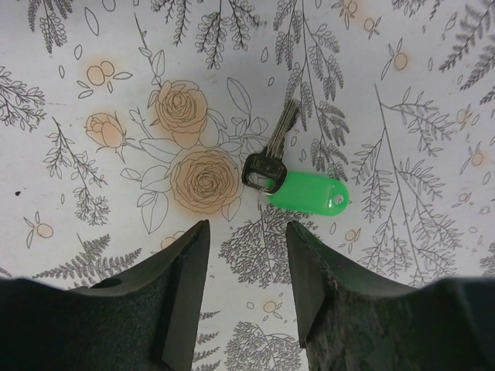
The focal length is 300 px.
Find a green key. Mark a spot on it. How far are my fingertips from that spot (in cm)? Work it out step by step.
Where the fingertips would meet: pixel (248, 226), depth ≈ 14.9 cm
Green key: pixel (303, 192), depth ≈ 17.4 cm
Forward = object depth - fingertip depth = 17.4 - 14.9 = 2.5 cm
Right of the fingertips ≈ 3.1 cm
Down from the fingertips ≈ -1.6 cm
Total distance = √(forward² + right² + down²) = √(2.5² + 3.1² + (-1.6)²) = 4.3 cm
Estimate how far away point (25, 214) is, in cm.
15.7
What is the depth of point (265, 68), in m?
0.155
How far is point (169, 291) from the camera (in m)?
0.075
